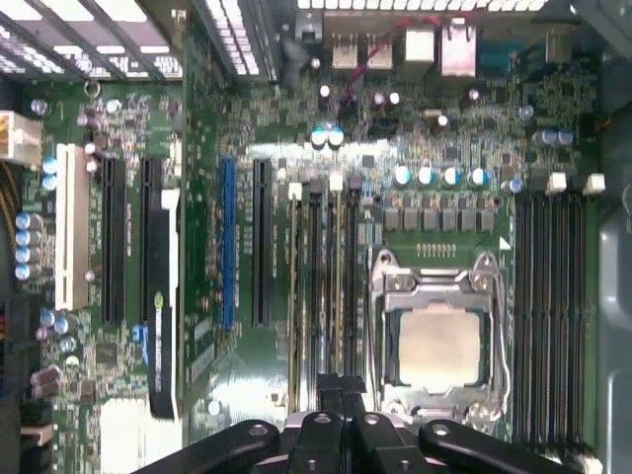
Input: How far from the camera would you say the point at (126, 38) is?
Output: approximately 16.9 cm
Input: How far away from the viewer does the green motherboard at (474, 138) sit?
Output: approximately 21.6 cm
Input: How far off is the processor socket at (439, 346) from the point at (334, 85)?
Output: approximately 15.2 cm
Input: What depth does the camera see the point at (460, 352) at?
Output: approximately 20.8 cm
